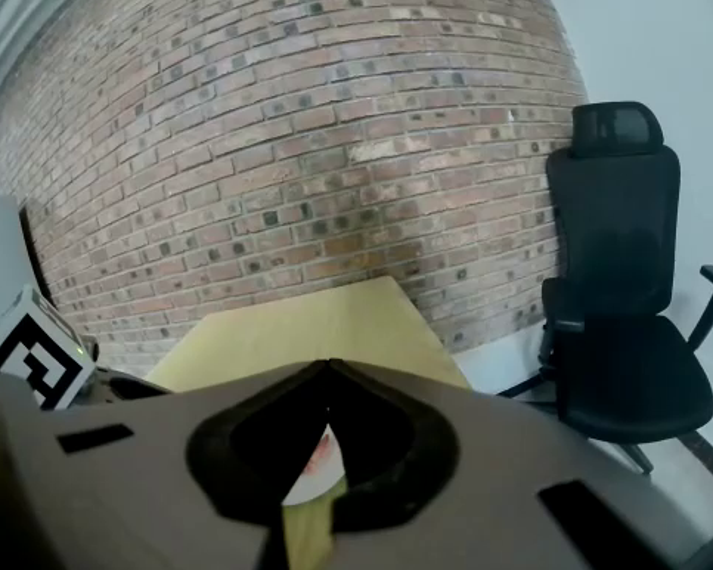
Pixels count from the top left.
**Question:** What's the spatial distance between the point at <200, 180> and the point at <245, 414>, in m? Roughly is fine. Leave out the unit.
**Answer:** 0.68

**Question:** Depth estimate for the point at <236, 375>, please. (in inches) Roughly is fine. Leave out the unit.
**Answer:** 14

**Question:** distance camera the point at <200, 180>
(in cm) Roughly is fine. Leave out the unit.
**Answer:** 50

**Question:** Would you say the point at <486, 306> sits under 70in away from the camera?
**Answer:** Yes

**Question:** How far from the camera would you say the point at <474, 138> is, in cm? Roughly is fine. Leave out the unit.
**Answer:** 54

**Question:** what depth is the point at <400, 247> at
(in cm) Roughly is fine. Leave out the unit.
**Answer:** 64

